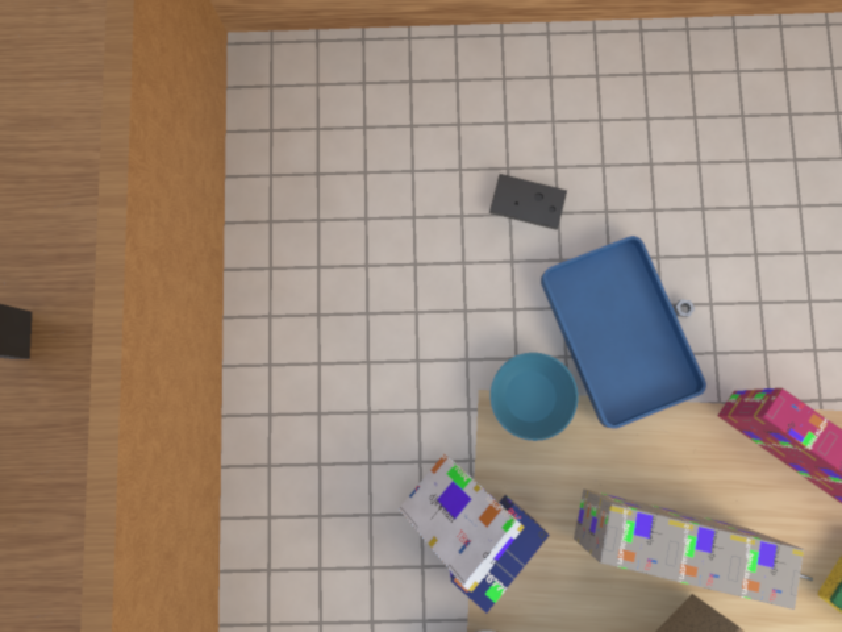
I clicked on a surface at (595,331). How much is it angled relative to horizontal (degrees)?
~0 deg.
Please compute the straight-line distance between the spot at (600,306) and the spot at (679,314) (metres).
~0.08 metres.
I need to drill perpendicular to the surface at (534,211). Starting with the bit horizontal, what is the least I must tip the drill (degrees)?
~90 deg.
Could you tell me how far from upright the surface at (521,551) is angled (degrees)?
~90 deg.
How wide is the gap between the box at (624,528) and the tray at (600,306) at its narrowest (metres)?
~0.06 metres.
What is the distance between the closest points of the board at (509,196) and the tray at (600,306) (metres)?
~0.04 metres.
